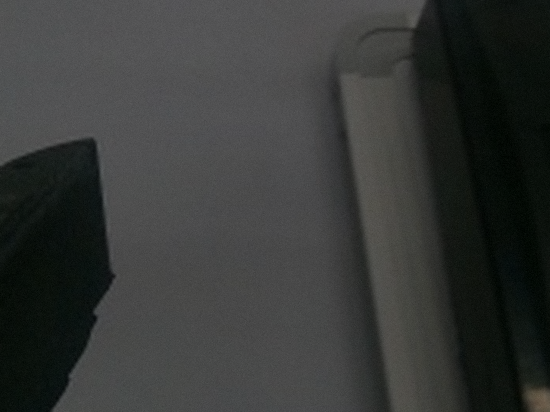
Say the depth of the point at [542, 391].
Estimated at 5.2 inches.
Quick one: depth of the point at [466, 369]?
I'd say 6.1 inches.
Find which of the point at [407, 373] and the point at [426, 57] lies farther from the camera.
The point at [426, 57] is further away.
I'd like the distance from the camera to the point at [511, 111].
It's about 6.4 inches away.
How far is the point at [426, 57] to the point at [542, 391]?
Close to 3.8 inches.
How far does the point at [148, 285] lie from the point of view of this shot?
6.9 inches from the camera.
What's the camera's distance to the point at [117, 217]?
The point at [117, 217] sits about 7.2 inches away.
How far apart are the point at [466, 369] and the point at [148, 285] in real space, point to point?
About 3.1 inches, straight-line.
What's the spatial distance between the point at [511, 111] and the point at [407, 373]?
About 2.7 inches, straight-line.
